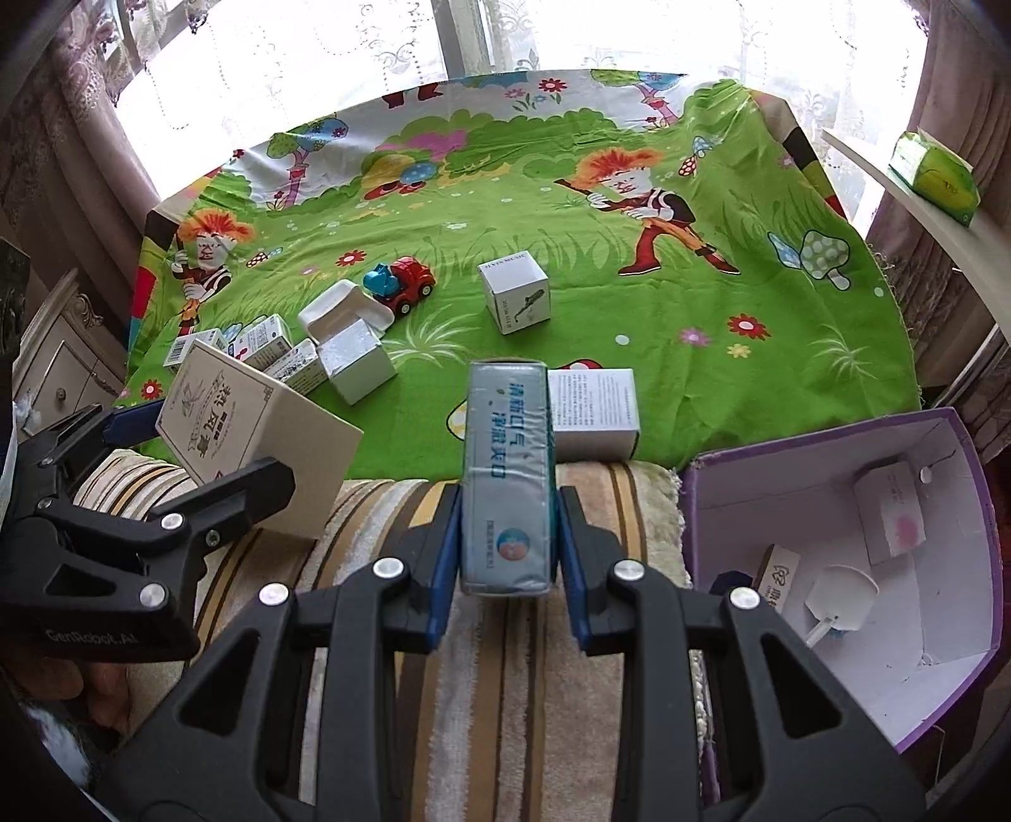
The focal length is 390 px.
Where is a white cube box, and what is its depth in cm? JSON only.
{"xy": [514, 294], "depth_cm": 26.4}
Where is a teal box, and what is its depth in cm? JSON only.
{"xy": [505, 473], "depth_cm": 10.7}
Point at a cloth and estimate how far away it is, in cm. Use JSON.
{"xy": [695, 353], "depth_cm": 25.3}
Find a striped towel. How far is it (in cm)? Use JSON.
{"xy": [492, 683], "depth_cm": 9.5}
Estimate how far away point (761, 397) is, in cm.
22.2
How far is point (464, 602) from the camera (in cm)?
11.8
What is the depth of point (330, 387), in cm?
28.5
